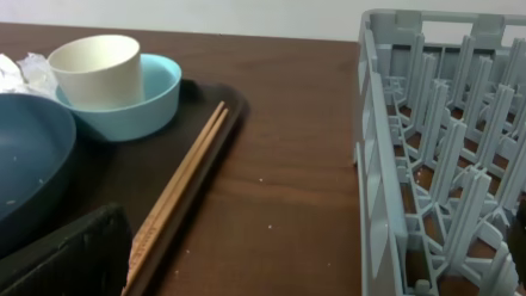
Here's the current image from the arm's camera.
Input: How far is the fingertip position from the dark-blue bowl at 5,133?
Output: 39.3 centimeters
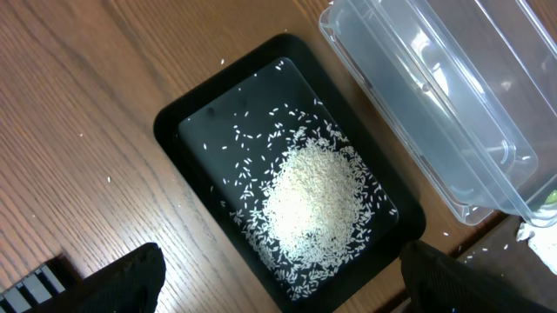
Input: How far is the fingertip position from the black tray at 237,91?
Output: 26.3 centimeters
